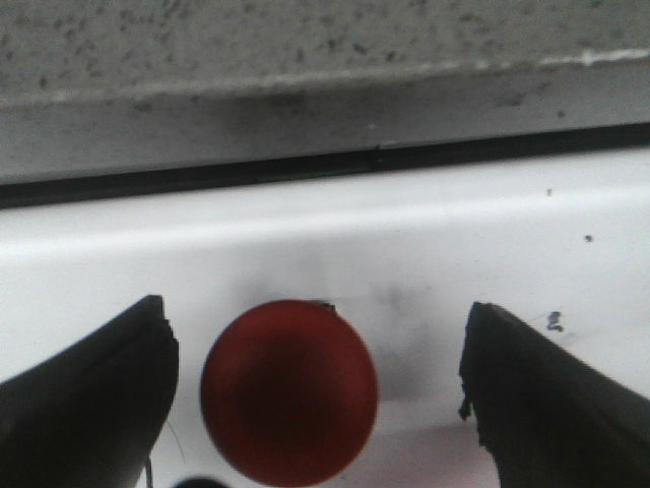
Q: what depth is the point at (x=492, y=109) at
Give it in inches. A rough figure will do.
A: Somewhere near 5 in.
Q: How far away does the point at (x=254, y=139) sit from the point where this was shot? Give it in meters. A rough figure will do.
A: Depth: 0.14 m.
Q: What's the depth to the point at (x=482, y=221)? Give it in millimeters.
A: Around 197 mm.
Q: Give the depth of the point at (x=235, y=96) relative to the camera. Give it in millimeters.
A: The point at (x=235, y=96) sits about 105 mm away.
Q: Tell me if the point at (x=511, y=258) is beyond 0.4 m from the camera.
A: Nope.
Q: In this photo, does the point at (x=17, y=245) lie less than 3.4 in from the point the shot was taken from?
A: Nope.
